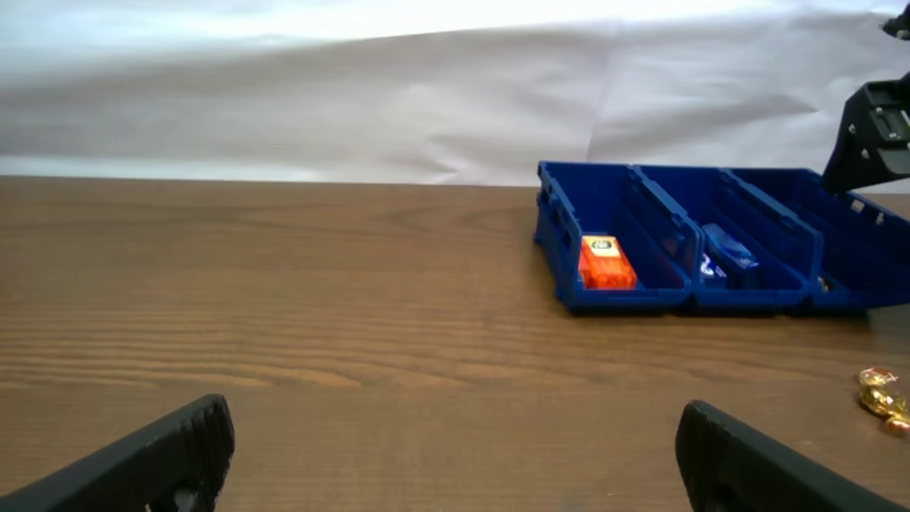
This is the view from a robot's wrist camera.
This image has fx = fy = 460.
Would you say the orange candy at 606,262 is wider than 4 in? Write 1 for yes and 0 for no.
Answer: 0
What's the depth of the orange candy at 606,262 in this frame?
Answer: 16 in
